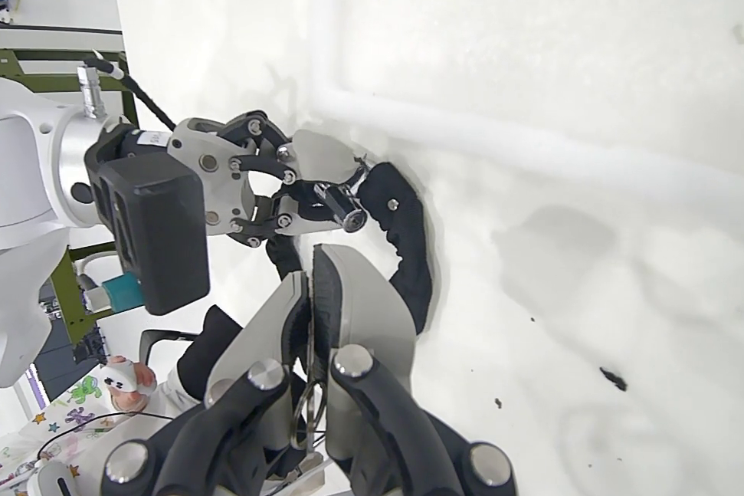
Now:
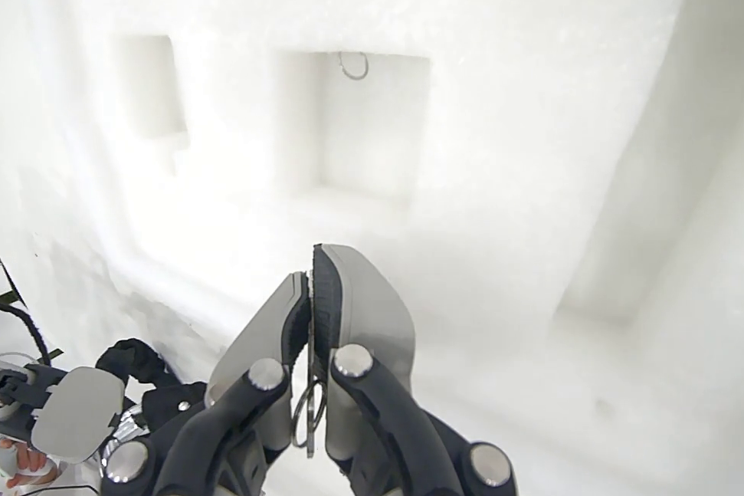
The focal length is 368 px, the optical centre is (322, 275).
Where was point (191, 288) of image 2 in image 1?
[396, 122]
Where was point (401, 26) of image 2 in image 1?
out of view
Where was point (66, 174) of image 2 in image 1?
[248, 65]
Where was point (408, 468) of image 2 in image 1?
on the gripper
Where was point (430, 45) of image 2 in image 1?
out of view
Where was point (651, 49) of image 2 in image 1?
out of view
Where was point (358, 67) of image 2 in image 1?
out of view
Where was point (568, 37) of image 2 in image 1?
out of view
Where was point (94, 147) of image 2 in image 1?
out of view
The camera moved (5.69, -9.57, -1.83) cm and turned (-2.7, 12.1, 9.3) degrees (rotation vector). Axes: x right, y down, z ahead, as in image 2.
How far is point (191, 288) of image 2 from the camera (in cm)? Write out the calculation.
Match in image 1: (396, 122)
Lens distortion: small
Without the rotation = (396, 122) rotated by (2.7, -12.1, -9.3) degrees = (291, 100)
Parallax in y = 100 − 288 = -188 px
Pixels from centre = 100 − 275 = -175 px
Depth = (focal length × move down − pixels from centre × move ahead) / parallax = (368 × (-9.57) − (-175) × (-1.83)) / (-188) = (-3521.76 − 320.25) / (-188) = -3842.01 / (-188) = 20.4 cm
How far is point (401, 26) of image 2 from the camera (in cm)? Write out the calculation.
Match in image 1: out of view, so can't triangulate
Depth ≈ 8.9 cm
